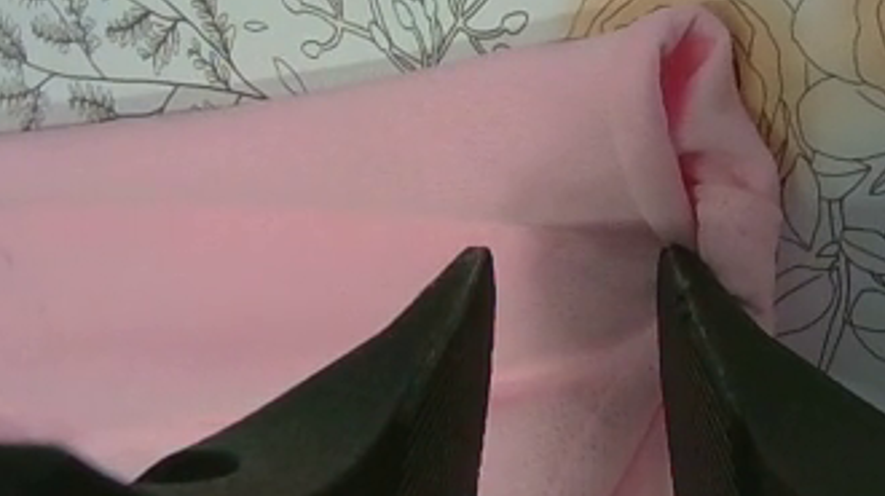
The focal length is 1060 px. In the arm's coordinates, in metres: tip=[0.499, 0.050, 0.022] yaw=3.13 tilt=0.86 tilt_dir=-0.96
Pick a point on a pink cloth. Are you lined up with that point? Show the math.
Pink cloth: pixel (97, 290)
Going straight down, the gripper lands at: (608, 255)
Offset right in the image ≈ -0.143 m
Offset up in the image ≈ -0.036 m
Image right, in the arm's axes = (cos(yaw), sin(yaw)) = (cos(3.13), sin(3.13)) = (-1.000, 0.012)
Image up, in the arm's axes = (-sin(yaw), cos(yaw)) = (-0.012, -1.000)
Move = offset right * image right + offset up * image up = -0.143 * (-1.000, 0.012) + (-0.036) * (-0.012, -1.000) = (0.143, 0.034) m
Target = tip + move = (0.499, 0.050) + (0.143, 0.034) = (0.642, 0.084) m
Length of the move = sqrt(0.143^2 + 0.034^2) = 0.147 m
Lined up (within 0.02 m)? 0.147 >= 0.02, so no
